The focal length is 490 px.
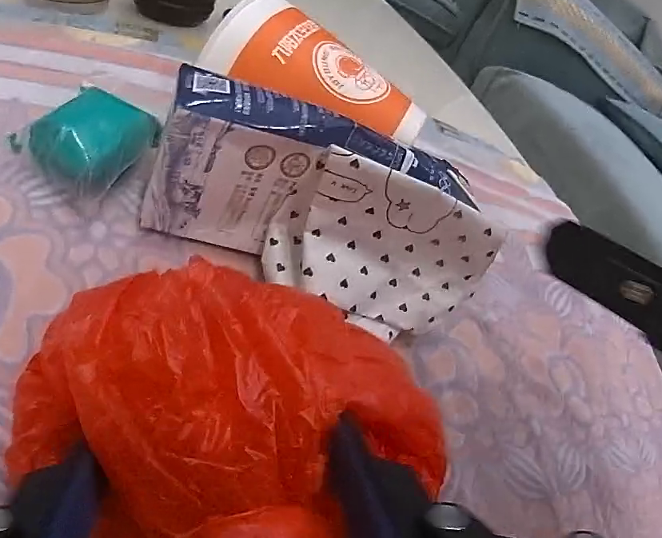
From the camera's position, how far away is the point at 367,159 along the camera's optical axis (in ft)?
0.564

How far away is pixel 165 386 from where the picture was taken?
9.1cm

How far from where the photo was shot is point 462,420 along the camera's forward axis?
0.197 metres

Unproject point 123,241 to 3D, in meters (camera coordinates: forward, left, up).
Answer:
(0.172, 0.077, 0.011)

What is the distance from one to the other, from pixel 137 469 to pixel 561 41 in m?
1.224

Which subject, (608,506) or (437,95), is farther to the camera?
(437,95)

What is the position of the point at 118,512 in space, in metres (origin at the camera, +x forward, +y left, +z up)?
(0.093, 0.046, -0.055)

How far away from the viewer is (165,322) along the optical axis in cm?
9.8

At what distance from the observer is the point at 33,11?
0.265 meters

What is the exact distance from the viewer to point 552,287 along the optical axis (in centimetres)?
31.8

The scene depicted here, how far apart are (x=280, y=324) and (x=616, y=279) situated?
9.7 cm

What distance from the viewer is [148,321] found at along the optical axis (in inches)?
3.79

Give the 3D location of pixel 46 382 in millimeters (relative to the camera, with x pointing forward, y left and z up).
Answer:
(92, 61, -25)

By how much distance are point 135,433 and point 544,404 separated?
213 mm

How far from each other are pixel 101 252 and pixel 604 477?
0.887 ft

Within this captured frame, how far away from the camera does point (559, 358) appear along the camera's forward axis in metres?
0.267

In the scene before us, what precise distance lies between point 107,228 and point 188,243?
0.032m

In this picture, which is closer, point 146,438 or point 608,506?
point 146,438

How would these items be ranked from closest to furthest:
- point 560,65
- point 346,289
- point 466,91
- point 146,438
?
point 146,438
point 346,289
point 466,91
point 560,65

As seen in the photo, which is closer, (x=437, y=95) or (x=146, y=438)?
(x=146, y=438)

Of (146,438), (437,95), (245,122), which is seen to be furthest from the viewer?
(437,95)

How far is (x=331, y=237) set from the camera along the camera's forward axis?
18.7 cm

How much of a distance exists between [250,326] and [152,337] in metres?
0.022
